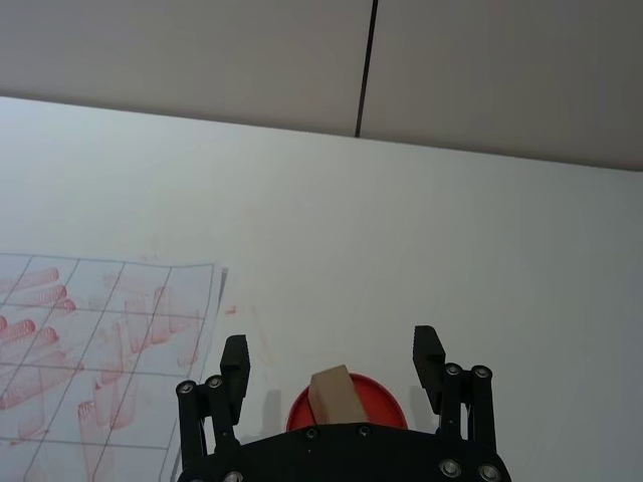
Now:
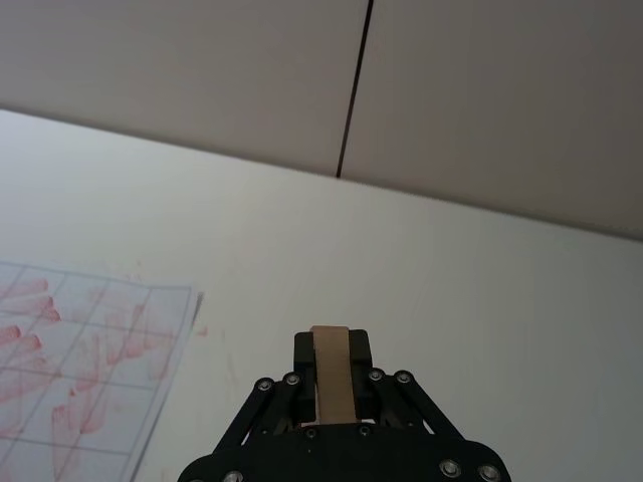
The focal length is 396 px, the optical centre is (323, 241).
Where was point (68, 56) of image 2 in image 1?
[54, 29]
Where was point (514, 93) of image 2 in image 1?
[551, 20]
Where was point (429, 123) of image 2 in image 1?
[454, 65]
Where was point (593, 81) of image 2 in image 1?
out of view
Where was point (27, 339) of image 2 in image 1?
[43, 333]
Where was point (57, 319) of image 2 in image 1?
[73, 309]
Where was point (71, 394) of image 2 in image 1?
[96, 387]
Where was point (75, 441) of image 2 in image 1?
[107, 438]
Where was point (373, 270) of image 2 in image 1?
[409, 230]
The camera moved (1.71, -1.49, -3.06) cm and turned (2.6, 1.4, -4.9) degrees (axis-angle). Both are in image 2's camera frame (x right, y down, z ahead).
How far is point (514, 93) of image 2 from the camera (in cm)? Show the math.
Match in image 1: (551, 20)
Lens distortion: small
Corrected for the turn = (551, 20) rotated by (-2.6, -1.4, 4.9) degrees = (550, 65)
Shift in x = 550 - 514 = 36 px
Pixels from centre = 550 - 323 = 227 px
Depth = (focal length * move right - pixels from centre * move ahead) / shift = (396 * 1.71 - 227 * (-3.06)) / 36 = (677.16 - (-694.62)) / 36 = 1371.78 / 36 = 38.1 cm
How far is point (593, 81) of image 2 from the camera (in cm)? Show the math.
Match in image 1: out of view, so can't triangulate
Depth ~ 36.5 cm
